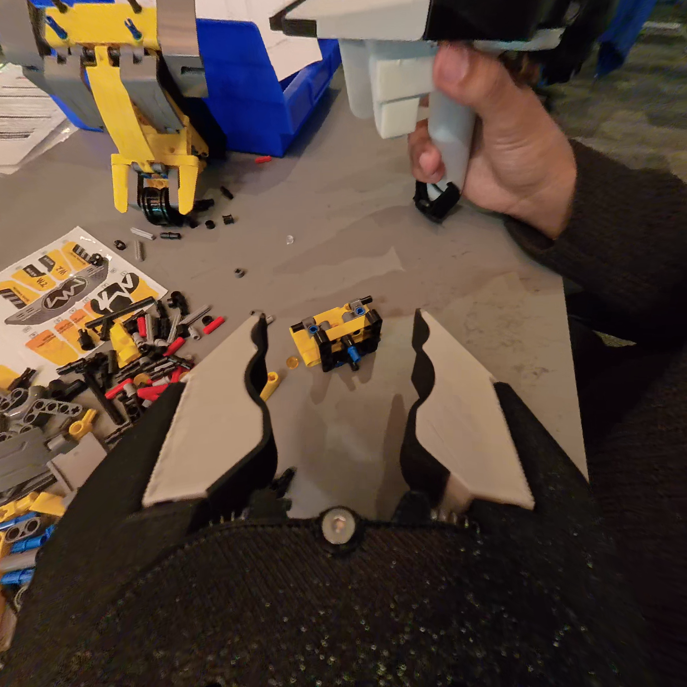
Depth check: which is nearer the camera, point 3,61 or point 418,659? Format: JSON
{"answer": "point 418,659"}
Is point 635,11 nearer to the camera than point 373,470, or the other way round? Format: JSON
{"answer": "point 373,470"}
In the actual world, point 495,431 is how far from point 356,113 in centimetres? Format: JSON
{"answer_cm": 22.7}
If I'm looking through this camera, how far away is point 356,113 in centimetres? Format: JSON
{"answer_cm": 20.3}
does point 495,431 sit closer to the lens than point 470,332 does
Format: JSON
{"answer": true}
